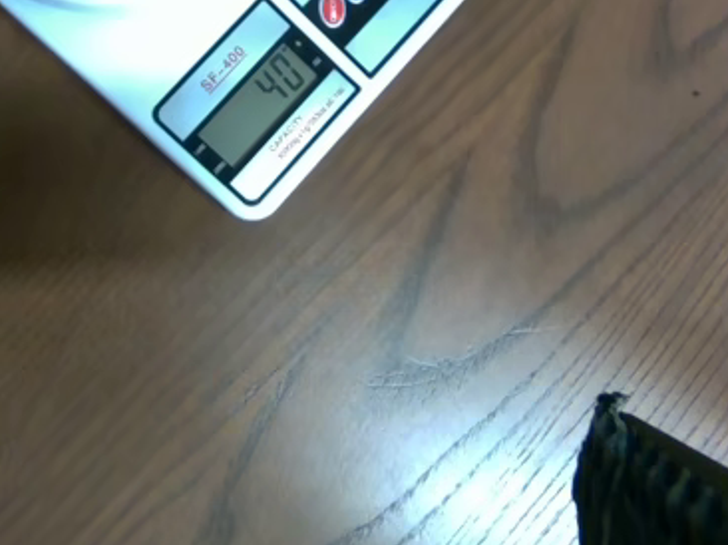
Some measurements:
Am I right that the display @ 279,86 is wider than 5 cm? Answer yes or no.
No.

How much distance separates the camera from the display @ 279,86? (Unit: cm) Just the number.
26.2

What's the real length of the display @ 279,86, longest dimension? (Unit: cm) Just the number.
5.1

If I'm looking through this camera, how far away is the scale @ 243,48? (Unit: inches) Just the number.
10.2

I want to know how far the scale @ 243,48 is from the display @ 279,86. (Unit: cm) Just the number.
2.1

